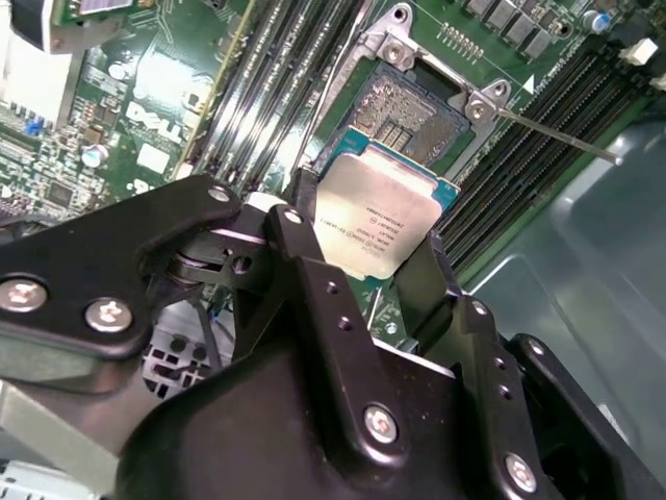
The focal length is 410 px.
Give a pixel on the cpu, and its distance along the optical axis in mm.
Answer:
(381, 219), 145 mm

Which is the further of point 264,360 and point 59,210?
point 59,210

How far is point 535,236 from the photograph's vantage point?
217 millimetres

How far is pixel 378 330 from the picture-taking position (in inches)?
10.62

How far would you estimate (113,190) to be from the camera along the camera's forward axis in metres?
0.213

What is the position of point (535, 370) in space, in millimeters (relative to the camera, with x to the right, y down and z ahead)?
(53, 32, 106)

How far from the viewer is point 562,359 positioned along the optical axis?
0.171m

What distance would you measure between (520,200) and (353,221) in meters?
0.113

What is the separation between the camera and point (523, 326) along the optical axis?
0.197m

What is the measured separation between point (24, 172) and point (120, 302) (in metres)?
0.195

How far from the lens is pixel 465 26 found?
0.170 m

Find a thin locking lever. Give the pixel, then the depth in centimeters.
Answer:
[561, 135], 19.2 centimeters

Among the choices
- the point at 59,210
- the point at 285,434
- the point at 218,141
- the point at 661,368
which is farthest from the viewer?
the point at 59,210

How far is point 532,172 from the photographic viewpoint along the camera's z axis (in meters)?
0.203

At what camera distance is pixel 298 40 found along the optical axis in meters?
0.172

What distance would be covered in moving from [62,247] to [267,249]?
4.8cm

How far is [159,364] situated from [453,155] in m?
0.230

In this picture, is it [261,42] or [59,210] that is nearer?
[261,42]

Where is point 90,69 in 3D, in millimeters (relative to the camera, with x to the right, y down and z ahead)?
(-107, -79, 180)
